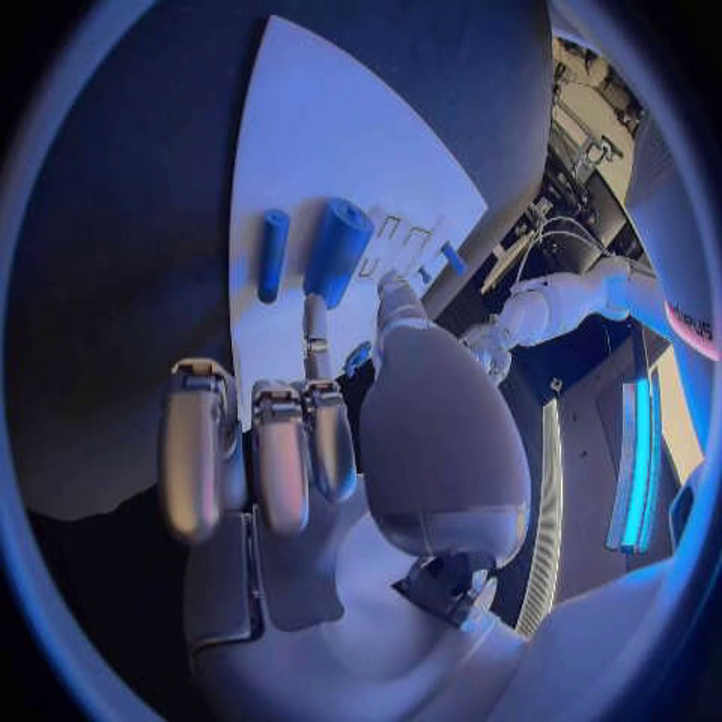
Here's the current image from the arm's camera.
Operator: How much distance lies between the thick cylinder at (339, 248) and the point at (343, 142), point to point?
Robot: Roughly 54 millimetres.
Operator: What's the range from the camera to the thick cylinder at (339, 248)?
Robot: Roughly 123 millimetres.
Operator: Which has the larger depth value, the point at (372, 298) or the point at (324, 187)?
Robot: The point at (372, 298).
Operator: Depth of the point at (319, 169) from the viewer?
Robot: Roughly 97 millimetres.
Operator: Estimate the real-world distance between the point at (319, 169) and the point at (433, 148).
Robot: Roughly 108 millimetres.
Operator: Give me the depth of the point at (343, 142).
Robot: Roughly 91 millimetres.
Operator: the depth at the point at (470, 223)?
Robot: Roughly 285 millimetres.
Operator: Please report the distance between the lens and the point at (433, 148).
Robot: Roughly 127 millimetres.
